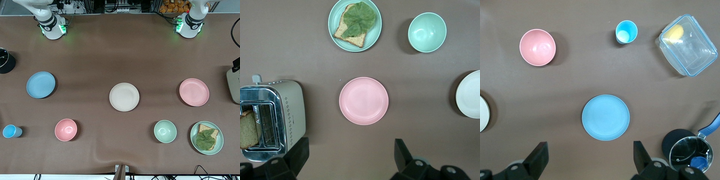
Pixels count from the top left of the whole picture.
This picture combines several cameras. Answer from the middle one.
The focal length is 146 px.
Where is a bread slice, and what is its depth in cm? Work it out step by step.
Position in the image: (247, 129)
Edges: (249, 110), (249, 146)
Size in the image = 146 - 110 = 36 px
Physical size ≈ 11.0 cm
Distance = focal length · physical size / size in the image = 146 · 11.0 / 36 = 44.6 cm
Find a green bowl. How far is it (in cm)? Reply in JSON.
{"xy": [427, 31], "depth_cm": 54.2}
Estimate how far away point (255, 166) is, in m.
0.660
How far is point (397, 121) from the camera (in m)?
0.619
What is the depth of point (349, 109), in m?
0.611
